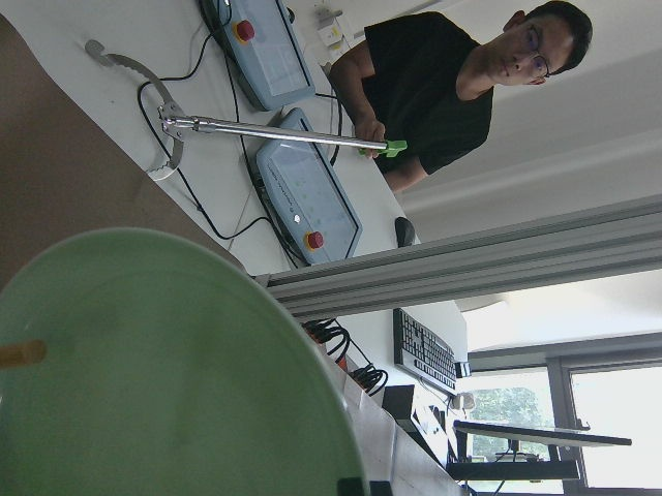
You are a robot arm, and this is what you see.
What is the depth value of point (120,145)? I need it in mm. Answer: 564 millimeters
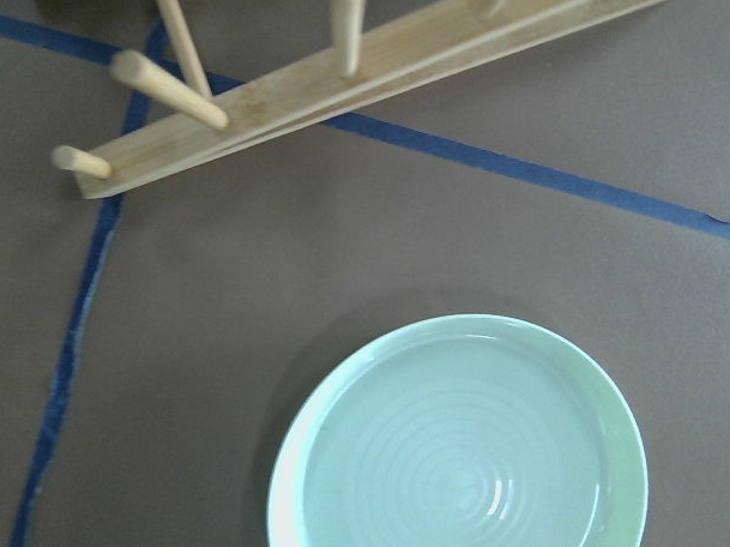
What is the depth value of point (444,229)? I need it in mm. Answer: 299 millimeters
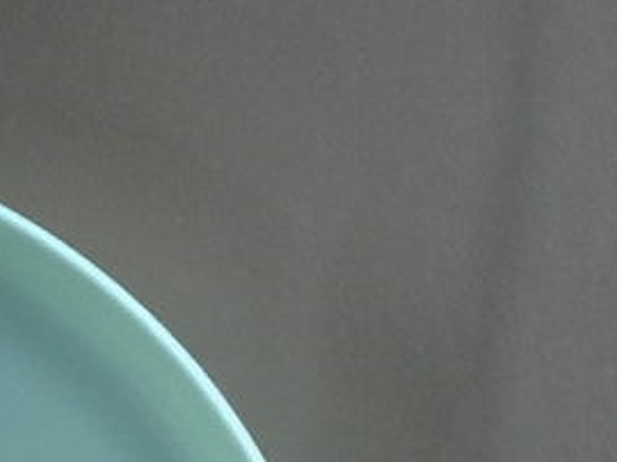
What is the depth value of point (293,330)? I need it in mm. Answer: 169 millimeters
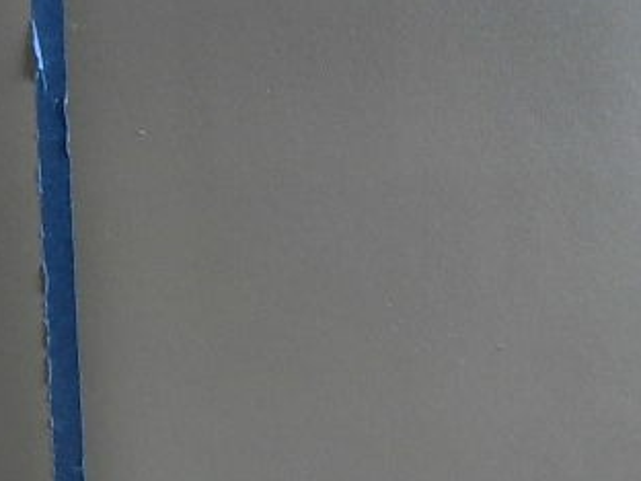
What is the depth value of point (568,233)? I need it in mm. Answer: 310 millimeters
